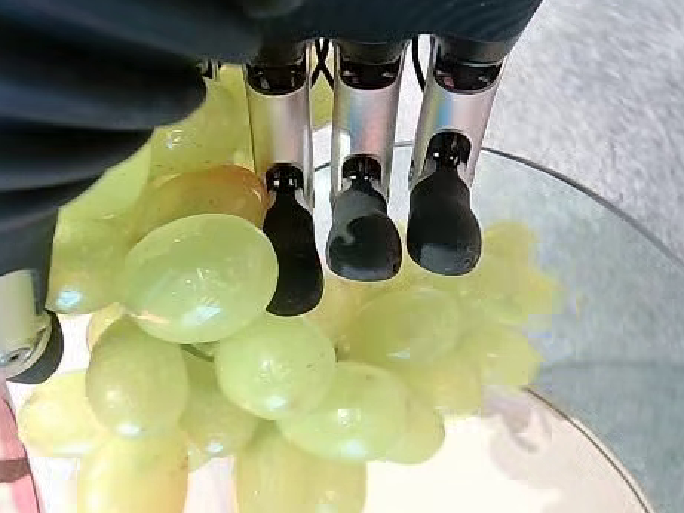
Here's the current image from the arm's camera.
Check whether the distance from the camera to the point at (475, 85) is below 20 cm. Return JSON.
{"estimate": true}
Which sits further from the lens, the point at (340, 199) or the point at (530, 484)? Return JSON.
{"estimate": "point at (530, 484)"}
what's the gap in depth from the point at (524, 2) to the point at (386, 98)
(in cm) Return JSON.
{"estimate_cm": 3.9}
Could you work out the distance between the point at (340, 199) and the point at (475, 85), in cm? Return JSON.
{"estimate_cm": 4.1}
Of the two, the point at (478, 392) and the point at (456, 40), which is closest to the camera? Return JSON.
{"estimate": "point at (456, 40)"}
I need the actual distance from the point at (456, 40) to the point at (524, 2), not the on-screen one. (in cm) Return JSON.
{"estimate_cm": 1.6}
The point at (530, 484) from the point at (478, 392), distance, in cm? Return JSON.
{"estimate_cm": 13.3}
